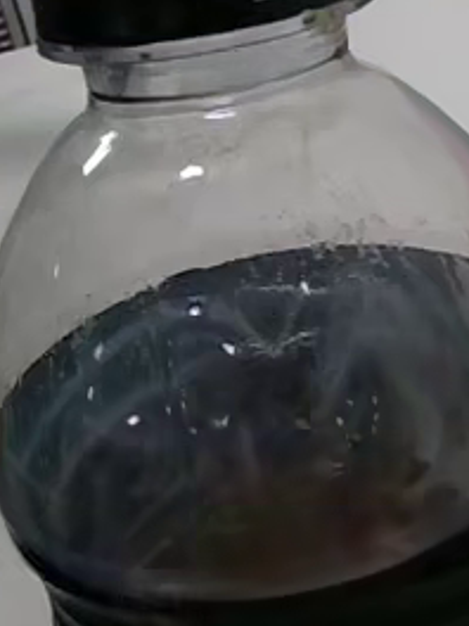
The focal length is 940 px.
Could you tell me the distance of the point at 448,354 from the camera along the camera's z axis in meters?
0.083

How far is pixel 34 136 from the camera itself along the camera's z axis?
0.658 meters

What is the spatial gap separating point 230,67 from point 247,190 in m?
0.010

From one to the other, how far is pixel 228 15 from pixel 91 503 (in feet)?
0.145

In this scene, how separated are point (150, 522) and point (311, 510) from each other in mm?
14

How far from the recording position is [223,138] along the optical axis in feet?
0.273

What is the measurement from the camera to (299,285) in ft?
0.267

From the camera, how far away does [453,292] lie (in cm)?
8.5

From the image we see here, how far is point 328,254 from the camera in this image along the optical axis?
82mm

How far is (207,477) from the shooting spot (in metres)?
0.081

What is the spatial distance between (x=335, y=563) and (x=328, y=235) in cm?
2.9

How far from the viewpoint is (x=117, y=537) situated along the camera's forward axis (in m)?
0.084

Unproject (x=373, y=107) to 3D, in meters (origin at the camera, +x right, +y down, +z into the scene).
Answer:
(0.013, -0.019, 0.088)

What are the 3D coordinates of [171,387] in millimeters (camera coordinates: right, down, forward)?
(-5, 7, 82)

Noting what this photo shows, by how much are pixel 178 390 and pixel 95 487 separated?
1.2cm

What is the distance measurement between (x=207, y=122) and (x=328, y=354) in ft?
0.075

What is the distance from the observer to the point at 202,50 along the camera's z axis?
0.079m

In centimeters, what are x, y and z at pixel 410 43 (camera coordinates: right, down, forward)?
(13.1, -19.9, 69.4)
